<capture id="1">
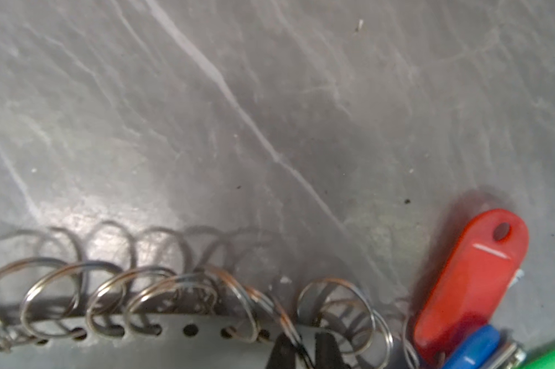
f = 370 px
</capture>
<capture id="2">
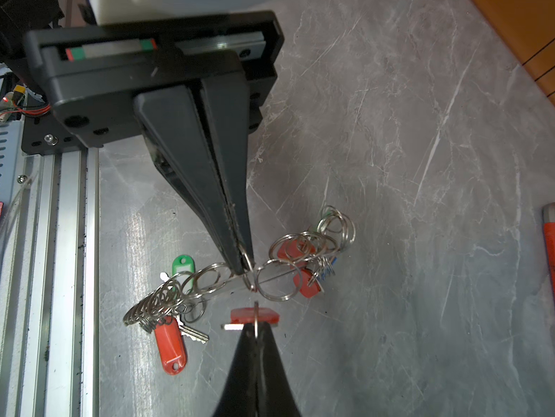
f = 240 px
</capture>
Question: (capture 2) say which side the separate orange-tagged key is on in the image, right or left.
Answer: left

